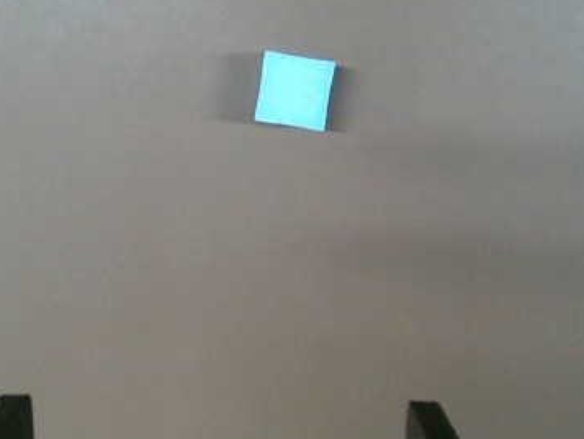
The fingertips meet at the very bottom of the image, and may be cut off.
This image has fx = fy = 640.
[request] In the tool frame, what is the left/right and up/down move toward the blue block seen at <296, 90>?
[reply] 1.6 inches right, 4.7 inches up
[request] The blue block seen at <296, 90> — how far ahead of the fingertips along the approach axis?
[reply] 15.3 inches
